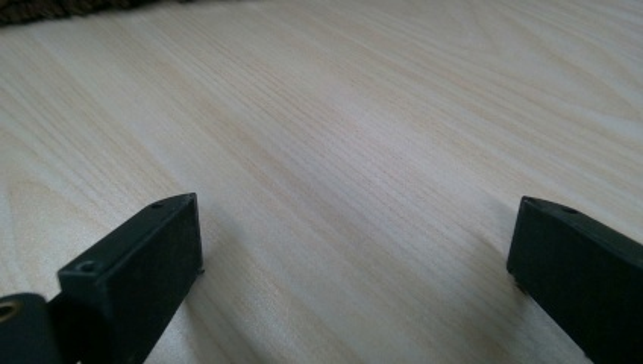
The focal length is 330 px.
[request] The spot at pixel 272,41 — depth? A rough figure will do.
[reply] 14 centimetres
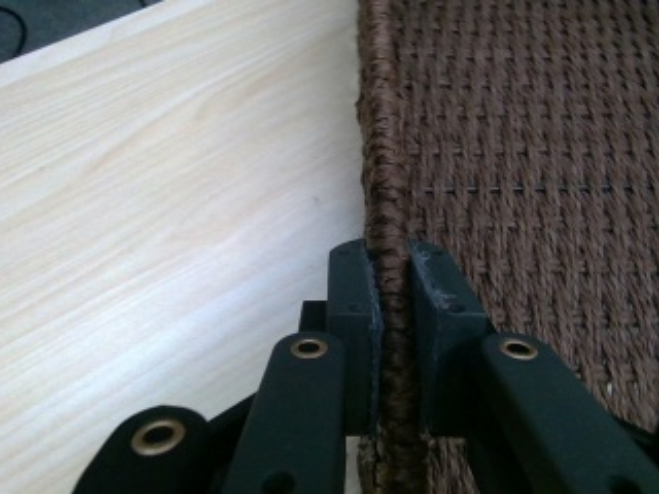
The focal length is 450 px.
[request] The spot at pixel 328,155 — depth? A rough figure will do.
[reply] 25 centimetres
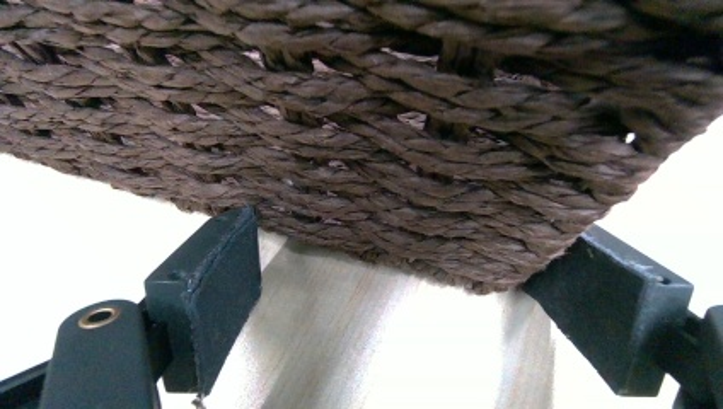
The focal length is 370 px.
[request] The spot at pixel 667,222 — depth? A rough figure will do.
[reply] 12 centimetres
